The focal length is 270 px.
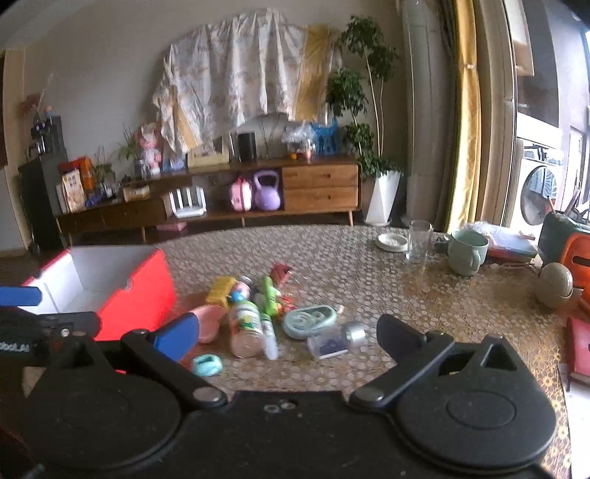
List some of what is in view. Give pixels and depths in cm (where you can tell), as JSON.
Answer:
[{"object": "green mug", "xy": [467, 252], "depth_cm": 44.8}, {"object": "glass", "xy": [418, 240]}, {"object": "wooden sideboard", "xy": [316, 192], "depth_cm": 176.1}, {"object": "white dish", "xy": [392, 241], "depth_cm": 61.4}]

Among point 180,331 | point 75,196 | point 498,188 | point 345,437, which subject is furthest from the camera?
point 75,196

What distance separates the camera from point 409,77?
4.741 feet

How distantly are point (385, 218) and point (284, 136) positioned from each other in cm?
91.5

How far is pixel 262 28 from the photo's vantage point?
55.84 inches

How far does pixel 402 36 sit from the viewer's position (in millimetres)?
1388

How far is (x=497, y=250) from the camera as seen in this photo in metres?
0.48

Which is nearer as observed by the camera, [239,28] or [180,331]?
[180,331]

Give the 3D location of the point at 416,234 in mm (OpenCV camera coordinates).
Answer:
(259, -35, 521)

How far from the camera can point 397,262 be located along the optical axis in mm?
548

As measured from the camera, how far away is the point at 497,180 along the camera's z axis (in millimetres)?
1340

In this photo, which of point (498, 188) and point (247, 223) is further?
point (247, 223)

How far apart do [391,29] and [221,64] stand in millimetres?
1243

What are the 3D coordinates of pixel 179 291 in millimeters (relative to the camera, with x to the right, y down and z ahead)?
(-214, 77, 499)

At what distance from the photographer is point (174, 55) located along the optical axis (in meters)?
1.50

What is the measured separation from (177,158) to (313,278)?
1.79 metres

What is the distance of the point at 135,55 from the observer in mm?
1508

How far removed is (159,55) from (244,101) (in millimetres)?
841
